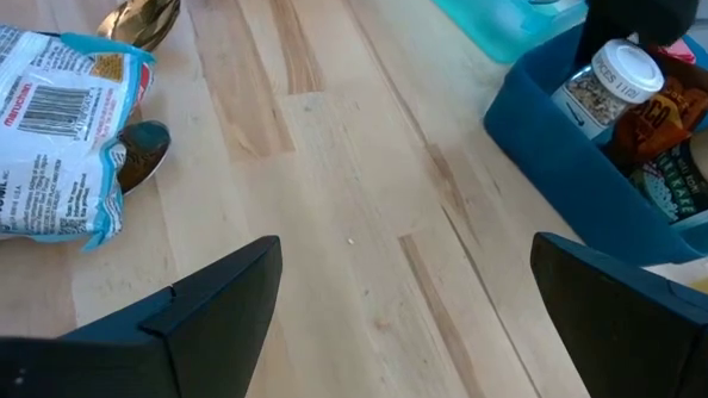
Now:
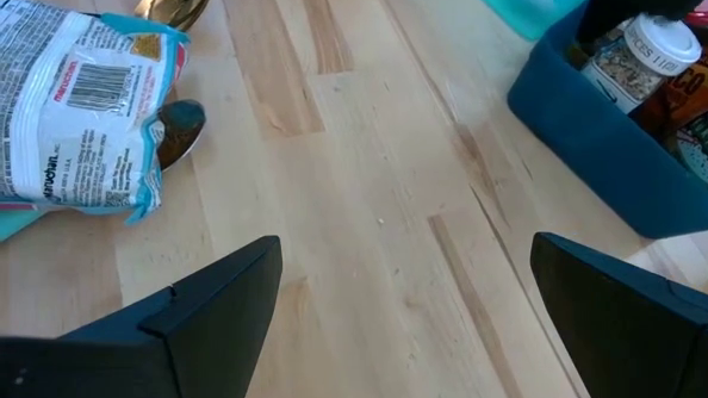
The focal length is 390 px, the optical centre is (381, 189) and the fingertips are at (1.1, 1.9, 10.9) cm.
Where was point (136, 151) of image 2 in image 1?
[93, 176]
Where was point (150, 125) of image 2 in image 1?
[110, 149]
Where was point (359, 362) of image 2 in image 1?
[328, 387]
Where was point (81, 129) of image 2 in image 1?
[34, 154]
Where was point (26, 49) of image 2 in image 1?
out of view
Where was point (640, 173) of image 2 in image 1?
[606, 201]
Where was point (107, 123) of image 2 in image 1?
[63, 147]
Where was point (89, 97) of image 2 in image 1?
[44, 120]
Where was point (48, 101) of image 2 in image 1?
out of view
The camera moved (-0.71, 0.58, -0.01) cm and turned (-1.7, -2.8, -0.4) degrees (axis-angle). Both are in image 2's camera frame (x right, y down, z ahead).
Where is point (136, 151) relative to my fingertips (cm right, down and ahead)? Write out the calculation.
Same point in image 1: (93, 176)
Lens distortion: small
Without the rotation = (93, 176) rotated by (1.7, 2.8, 0.4) degrees = (121, 163)
Disparity in x = 121 - 136 = -15 px
Pixels from centre = 121 - 381 = -260 px
Depth = (focal length * move right - pixels from centre * move ahead) / disparity = (390 * (-0.71) - (-260) * (-0.01)) / (-15) = (-276.9 - 2.6) / (-15) = -279.5 / (-15) = 18.6 cm
Right of the camera ≈ -11.8 cm
Down from the camera ≈ -1.8 cm
From the fingertips = (right, down, depth) - fingertips = (-11.8, -1.8, 18.6) - (1.1, 1.9, 10.9) = (-12.9, -3.7, 7.7) cm
Would the fingertips close on that exact spot? no
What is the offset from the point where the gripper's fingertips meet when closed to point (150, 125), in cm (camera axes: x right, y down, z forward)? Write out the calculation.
Same point in image 1: (110, 149)
Lens distortion: small, but the point shifts too little to triangulate reliably
Depth by eye ≈ 19.8 cm
Right of the camera = (x - centre x) * depth / focal length = (150 - 381) * 19.8 / 390 = -11.7 cm
Down from the camera = (y - centre y) * depth / focal length = (125 - 189) * 19.8 / 390 = -3.2 cm
From the fingertips = (right, down, depth) - fingertips = (-11.7, -3.2, 19.8) - (1.1, 1.9, 10.9) = (-12.8, -5.1, 8.9) cm
Would the fingertips close on that exact spot? no
